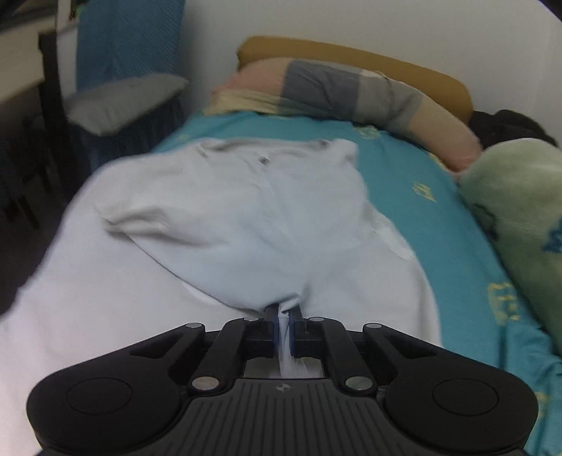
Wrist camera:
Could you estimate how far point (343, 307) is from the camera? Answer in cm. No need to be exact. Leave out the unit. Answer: 17
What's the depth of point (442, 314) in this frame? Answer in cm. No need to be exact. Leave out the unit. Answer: 19
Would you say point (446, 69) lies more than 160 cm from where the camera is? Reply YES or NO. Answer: NO
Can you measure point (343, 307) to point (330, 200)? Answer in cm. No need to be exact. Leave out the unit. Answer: 11
